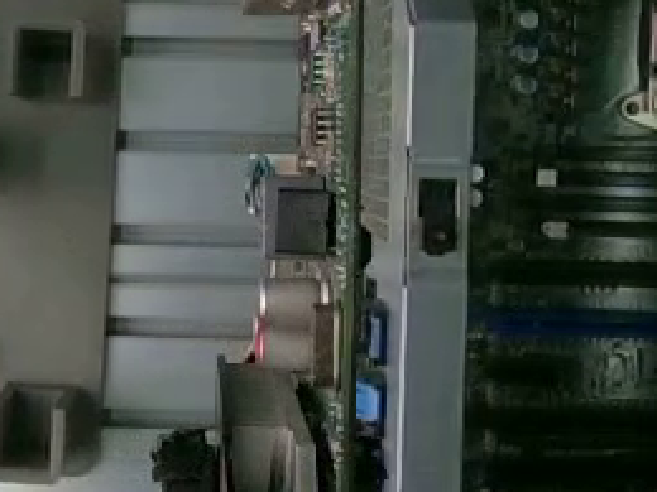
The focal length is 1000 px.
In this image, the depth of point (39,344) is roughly 41.3 centimeters.
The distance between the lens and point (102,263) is 41.3 centimeters.
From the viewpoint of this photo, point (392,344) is 27.4 centimeters away.
